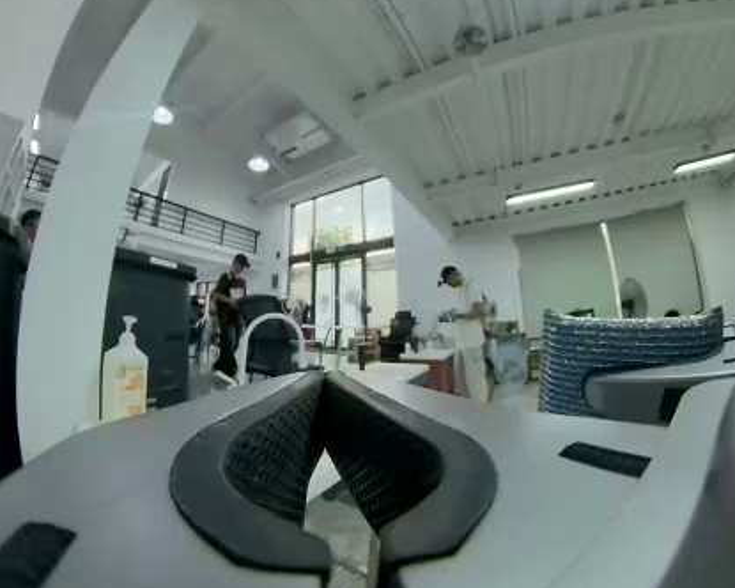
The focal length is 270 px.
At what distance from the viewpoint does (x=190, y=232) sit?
527.7 centimetres

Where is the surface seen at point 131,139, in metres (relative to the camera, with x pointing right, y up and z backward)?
(-0.700, 0.446, -0.522)

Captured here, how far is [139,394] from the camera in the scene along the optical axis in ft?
1.639

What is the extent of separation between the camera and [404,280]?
5.381 meters

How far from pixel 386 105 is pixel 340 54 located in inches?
20.87

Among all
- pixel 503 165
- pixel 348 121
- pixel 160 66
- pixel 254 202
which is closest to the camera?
pixel 160 66

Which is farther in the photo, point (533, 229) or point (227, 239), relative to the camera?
point (227, 239)

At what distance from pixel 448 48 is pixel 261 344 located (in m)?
2.582

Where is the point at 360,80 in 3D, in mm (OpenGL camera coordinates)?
(7, 1654, -1699)

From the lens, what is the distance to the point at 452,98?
187.8 centimetres

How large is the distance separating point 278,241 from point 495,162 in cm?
541.5

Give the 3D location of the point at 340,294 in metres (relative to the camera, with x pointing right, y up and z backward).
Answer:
(-0.592, -0.028, -6.088)

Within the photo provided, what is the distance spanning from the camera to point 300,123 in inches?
180.95

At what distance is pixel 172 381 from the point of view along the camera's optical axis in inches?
38.05

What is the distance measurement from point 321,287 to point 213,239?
296.7cm

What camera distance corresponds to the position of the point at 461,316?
271.9 cm

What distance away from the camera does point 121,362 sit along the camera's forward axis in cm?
46.2

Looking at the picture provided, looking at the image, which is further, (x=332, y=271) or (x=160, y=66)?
(x=332, y=271)

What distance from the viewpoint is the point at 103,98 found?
16.09 inches

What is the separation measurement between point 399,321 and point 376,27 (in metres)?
4.464

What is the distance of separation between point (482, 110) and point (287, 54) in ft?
5.774

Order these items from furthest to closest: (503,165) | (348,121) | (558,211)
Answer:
(558,211), (503,165), (348,121)

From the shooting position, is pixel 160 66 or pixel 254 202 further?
pixel 254 202
